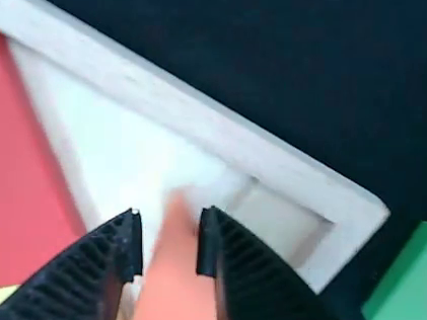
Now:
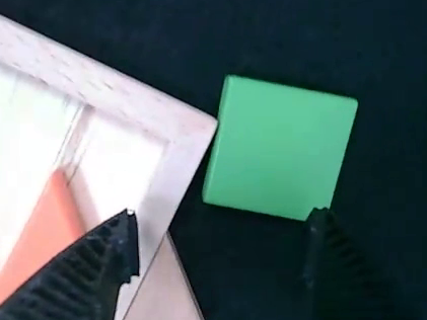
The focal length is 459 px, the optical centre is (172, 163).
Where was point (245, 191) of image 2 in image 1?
out of view
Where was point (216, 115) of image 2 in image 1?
[397, 245]
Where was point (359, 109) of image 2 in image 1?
out of view
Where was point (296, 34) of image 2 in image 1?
out of view
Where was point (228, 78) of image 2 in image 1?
out of view
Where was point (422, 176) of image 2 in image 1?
out of view
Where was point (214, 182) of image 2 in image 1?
[382, 310]
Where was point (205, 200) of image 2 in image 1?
out of view
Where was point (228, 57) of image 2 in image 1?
out of view
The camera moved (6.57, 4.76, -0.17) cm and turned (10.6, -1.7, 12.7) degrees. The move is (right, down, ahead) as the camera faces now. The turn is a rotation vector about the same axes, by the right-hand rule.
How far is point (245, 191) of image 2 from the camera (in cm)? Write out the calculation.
In image 1: out of view, so can't triangulate
Depth ~ 12.9 cm
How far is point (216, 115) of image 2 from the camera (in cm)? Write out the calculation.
In image 1: (397, 245)
Lens distortion: small
Corrected for the turn = (397, 245) rotated by (-10.6, 1.7, -12.7) degrees = (447, 281)
Parallax in x = 447 - 216 = 231 px
Pixels from centre = 447 - 172 = 275 px
Depth = (focal length * move right - pixels from centre * move ahead) / parallax = (459 * 6.57 - 275 * (-0.17)) / 231 = (3015.63 - (-46.75)) / 231 = 3062.38 / 231 = 13.3 cm
